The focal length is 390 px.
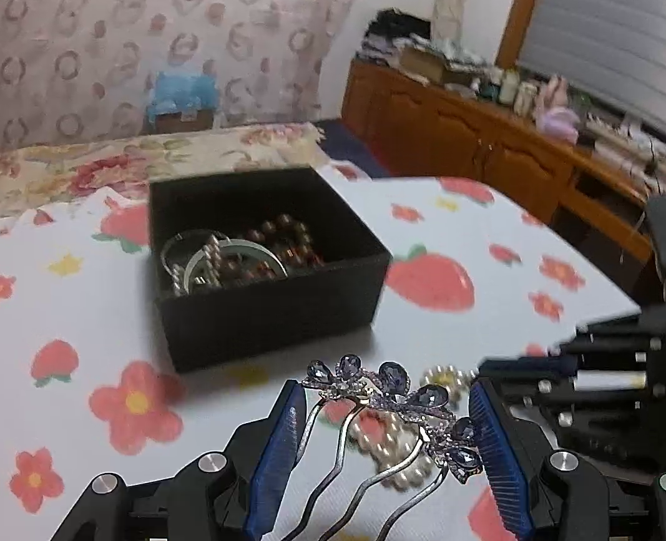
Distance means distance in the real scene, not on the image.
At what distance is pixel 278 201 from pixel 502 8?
206.3 cm

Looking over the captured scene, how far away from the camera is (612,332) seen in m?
0.179

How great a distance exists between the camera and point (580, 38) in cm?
129.1

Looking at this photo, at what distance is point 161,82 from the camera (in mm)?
1701

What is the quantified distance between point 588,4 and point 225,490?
2.103 m

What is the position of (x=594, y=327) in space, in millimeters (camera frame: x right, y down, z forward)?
(158, 34, 192)

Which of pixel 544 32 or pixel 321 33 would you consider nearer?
pixel 544 32

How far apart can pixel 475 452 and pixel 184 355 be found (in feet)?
0.490

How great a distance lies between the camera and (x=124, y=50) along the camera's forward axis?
1490mm

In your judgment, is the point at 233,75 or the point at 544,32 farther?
the point at 233,75

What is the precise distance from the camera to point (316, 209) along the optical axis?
29.4 cm

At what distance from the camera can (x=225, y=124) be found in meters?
1.996

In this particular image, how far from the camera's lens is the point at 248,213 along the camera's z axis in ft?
0.963

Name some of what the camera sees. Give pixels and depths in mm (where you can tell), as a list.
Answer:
- hair comb (390, 404): 118 mm
- worktop (47, 317)
- brown bead bracelet (284, 242)

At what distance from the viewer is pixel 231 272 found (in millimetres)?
241

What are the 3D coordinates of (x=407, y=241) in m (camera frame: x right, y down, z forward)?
(0.066, -0.026, 0.340)

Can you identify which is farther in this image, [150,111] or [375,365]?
[150,111]

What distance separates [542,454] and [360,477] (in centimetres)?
11.4
